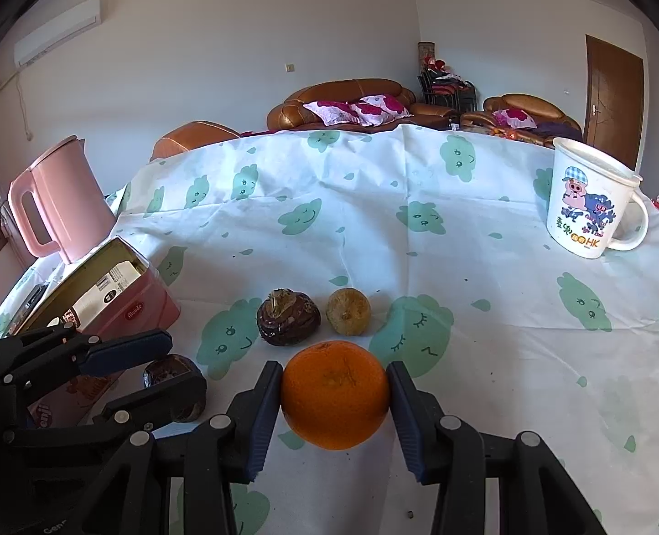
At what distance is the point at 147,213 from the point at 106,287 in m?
0.199

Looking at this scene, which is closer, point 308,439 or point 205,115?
point 308,439

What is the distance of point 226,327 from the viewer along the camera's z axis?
183mm

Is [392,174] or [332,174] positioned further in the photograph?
[332,174]

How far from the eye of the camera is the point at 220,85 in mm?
2038

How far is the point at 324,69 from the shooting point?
8.526ft

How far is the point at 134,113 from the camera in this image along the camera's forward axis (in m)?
1.645

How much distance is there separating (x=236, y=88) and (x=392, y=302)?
2.782 metres

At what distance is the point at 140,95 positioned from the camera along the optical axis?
5.263 ft

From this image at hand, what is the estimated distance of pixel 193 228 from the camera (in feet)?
1.058

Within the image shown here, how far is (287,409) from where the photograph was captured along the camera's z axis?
3.84 inches

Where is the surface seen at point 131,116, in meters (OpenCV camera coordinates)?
(-1.629, -1.311, 1.636)

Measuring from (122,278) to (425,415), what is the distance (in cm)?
32.8

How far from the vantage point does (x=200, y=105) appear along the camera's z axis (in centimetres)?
200.8

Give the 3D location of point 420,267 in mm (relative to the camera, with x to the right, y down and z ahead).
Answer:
(67, -1, 199)

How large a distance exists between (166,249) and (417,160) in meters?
0.309

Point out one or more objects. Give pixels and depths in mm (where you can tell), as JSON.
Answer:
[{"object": "white cartoon mug", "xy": [592, 201]}, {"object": "tablecloth", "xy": [421, 238], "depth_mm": 230}, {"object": "small tan fruit", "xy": [349, 311], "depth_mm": 155}, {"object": "pink kettle", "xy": [56, 201]}]

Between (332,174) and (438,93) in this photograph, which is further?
(438,93)
